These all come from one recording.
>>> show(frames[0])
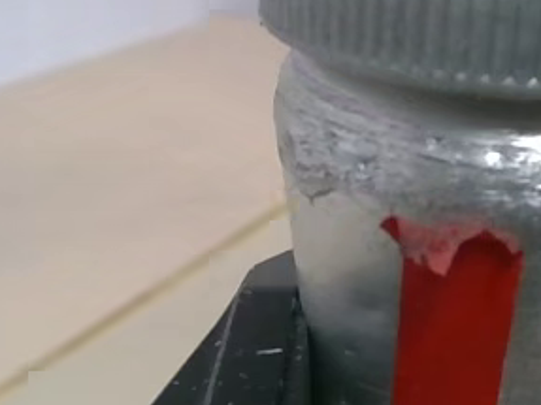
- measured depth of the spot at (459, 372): 5.9 centimetres
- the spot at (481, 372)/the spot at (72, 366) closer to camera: the spot at (481, 372)
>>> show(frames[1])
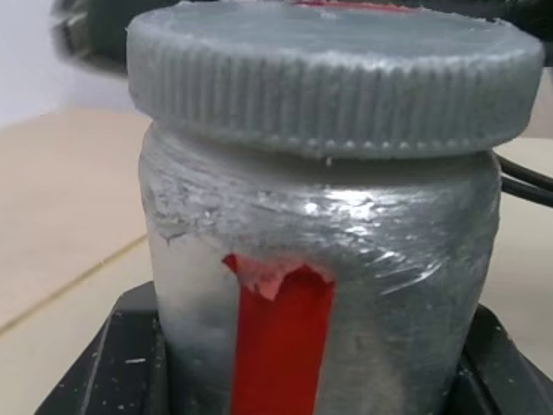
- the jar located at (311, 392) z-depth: 6.1 centimetres
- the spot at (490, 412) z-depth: 6.5 centimetres
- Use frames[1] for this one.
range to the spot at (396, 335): 6.2 centimetres
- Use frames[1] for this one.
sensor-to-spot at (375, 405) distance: 6.4 centimetres
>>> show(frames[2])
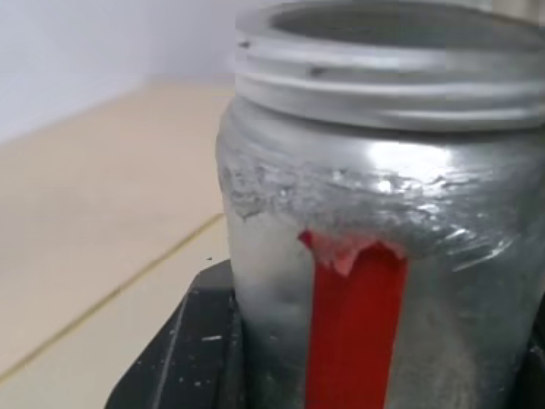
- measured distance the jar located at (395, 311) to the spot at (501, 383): 1.9 centimetres
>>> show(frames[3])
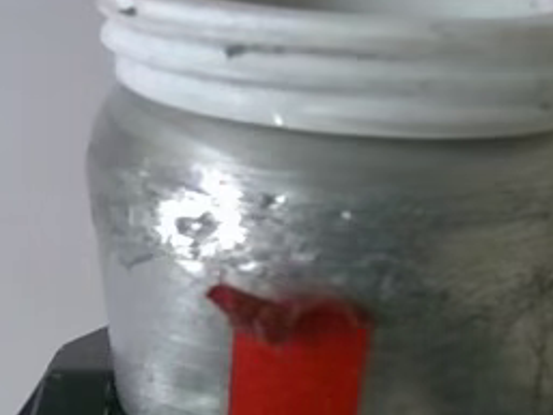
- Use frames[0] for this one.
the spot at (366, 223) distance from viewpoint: 6.1 centimetres
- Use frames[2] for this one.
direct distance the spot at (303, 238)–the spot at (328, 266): 0.4 centimetres
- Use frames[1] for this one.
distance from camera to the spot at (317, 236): 5.7 centimetres
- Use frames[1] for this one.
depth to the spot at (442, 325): 6.4 centimetres
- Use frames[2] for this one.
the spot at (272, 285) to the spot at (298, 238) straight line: 0.8 centimetres
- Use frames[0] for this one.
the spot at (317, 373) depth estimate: 7.3 centimetres
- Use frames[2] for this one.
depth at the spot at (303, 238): 6.0 centimetres
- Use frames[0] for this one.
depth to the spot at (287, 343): 7.0 centimetres
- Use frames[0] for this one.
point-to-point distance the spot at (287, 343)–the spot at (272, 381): 0.5 centimetres
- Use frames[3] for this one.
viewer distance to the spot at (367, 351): 5.9 centimetres
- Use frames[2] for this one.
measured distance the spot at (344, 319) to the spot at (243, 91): 2.7 centimetres
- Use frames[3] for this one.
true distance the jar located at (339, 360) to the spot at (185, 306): 1.2 centimetres
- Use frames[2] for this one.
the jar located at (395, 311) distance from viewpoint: 5.9 centimetres
